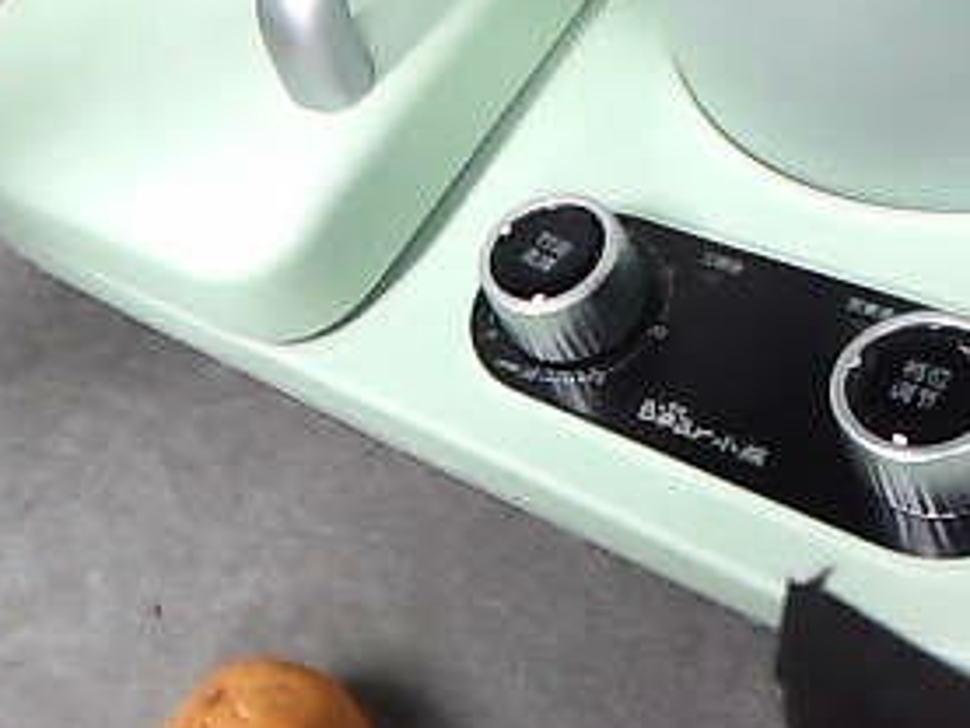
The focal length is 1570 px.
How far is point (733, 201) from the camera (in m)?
0.352
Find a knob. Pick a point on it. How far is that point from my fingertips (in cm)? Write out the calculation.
Where the fingertips would meet: at (289, 643), depth ≈ 12.3 cm
Knob: at (929, 390), depth ≈ 28.6 cm
Forward = object depth - fingertip depth = 28.6 - 12.3 = 16.3 cm
Right of the fingertips ≈ 11.7 cm
Down from the fingertips ≈ -0.7 cm
Distance = √(forward² + right² + down²) = √(16.3² + 11.7² + (-0.7)²) = 20.1 cm
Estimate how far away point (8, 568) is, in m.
0.465
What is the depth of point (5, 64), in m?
0.461
